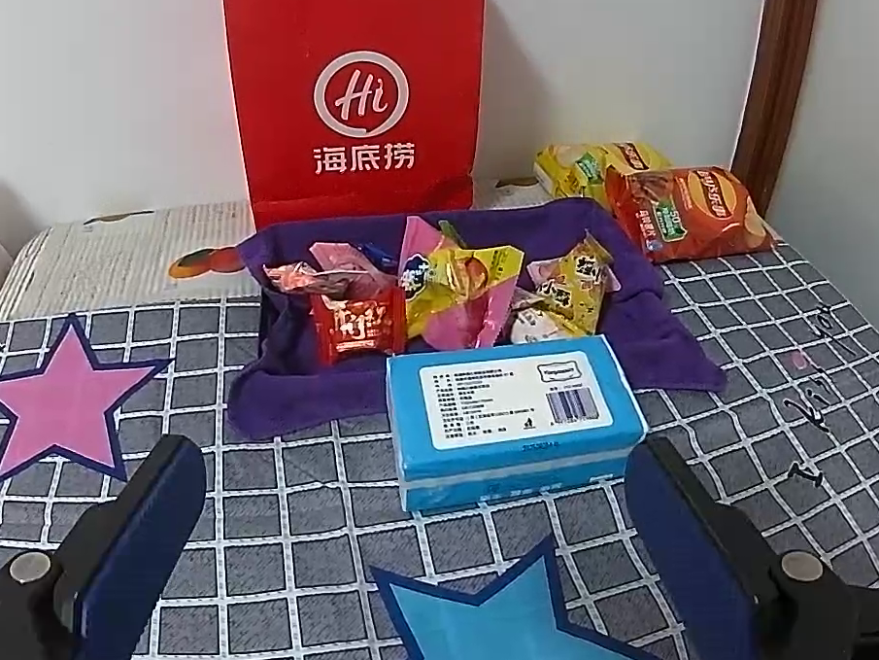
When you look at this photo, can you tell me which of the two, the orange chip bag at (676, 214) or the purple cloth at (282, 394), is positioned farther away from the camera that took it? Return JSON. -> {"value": "orange chip bag"}
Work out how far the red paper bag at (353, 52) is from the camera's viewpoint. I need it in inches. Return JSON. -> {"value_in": 19.2}
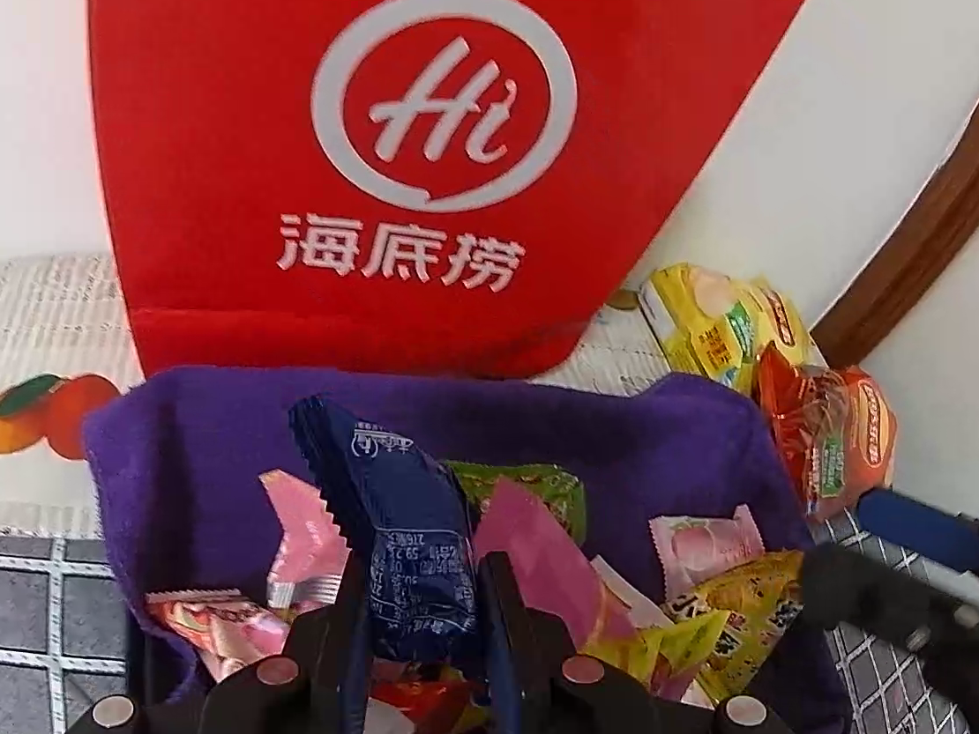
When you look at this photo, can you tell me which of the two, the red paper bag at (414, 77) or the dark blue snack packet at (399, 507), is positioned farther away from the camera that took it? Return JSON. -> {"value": "red paper bag"}
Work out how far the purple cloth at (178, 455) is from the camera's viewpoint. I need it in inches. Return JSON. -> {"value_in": 7.9}
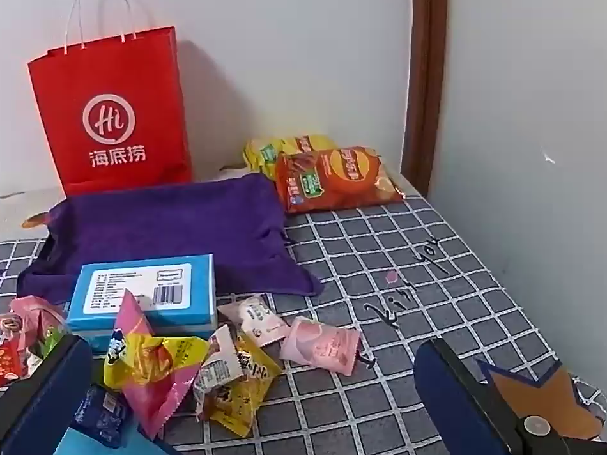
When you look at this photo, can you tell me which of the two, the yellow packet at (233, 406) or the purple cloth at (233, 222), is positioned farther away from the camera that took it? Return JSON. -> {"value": "purple cloth"}
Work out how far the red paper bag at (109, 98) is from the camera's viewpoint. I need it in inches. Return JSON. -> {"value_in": 21.3}
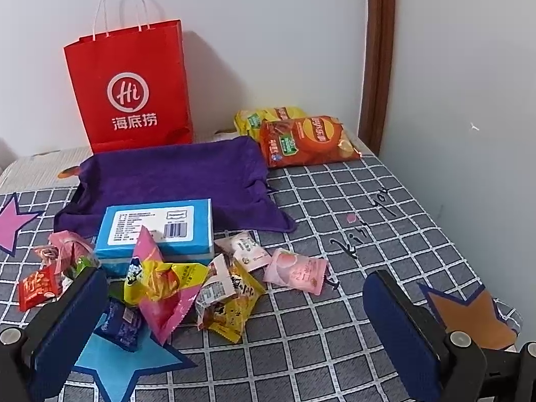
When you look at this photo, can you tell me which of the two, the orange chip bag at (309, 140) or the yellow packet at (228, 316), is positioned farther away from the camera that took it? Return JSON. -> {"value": "orange chip bag"}
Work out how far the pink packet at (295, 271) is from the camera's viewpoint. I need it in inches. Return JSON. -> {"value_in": 14.9}
